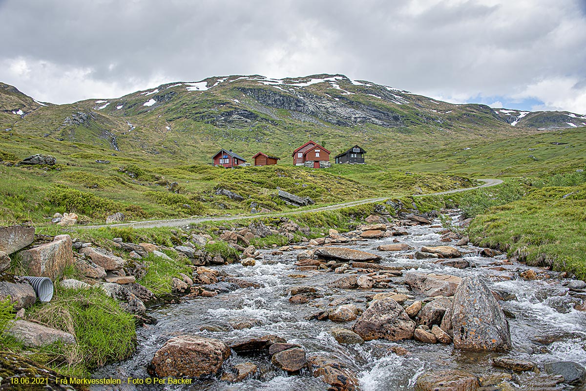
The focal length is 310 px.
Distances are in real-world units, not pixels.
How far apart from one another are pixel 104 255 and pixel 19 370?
898cm

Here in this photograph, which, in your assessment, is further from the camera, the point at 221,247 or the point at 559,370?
the point at 221,247

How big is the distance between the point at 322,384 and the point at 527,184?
3008 inches

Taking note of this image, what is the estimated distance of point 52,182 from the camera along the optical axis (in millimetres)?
34500

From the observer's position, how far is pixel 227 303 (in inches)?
516

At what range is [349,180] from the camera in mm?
76500

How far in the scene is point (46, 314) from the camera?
8.11 meters

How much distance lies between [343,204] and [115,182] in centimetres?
3153

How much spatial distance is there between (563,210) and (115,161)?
2872 inches

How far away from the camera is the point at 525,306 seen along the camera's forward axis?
488 inches

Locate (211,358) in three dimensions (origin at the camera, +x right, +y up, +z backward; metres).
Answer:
(-2.16, -4.31, -8.35)

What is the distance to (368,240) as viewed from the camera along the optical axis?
93.9ft

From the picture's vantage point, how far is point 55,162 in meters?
46.8

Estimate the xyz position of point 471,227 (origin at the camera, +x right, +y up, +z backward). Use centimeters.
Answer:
(1541, -275, -2709)

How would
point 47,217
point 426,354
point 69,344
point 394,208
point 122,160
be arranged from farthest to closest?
point 122,160
point 394,208
point 47,217
point 426,354
point 69,344

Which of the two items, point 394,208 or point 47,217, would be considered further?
point 394,208

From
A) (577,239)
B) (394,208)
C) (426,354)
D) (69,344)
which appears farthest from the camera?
(394,208)

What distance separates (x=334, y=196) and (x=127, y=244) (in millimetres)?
42489

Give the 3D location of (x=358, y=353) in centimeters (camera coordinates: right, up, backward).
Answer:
(195, -469, -935)

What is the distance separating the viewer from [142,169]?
55.2m

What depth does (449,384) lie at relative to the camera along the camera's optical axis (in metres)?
7.48

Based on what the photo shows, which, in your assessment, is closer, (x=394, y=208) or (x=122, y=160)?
(x=394, y=208)

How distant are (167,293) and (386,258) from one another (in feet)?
45.6
